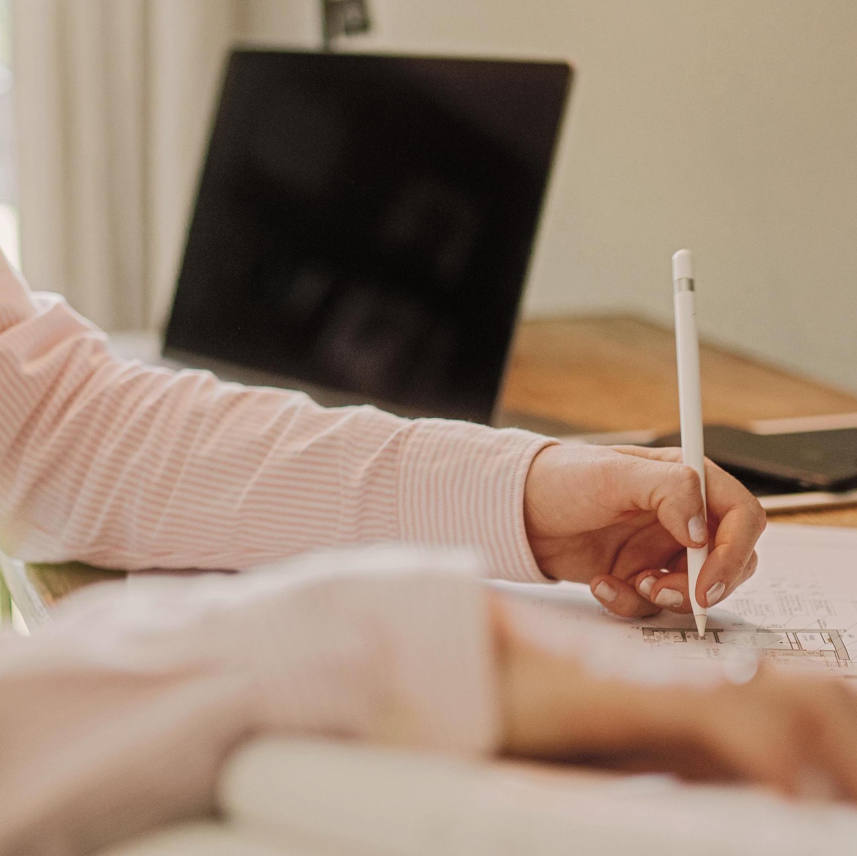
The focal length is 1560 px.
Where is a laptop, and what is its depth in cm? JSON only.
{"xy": [368, 228], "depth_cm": 105.3}
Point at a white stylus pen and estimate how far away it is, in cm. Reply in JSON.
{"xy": [690, 404], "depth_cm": 71.3}
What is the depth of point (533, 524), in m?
0.740
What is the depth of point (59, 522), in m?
0.771
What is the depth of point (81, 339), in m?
0.822
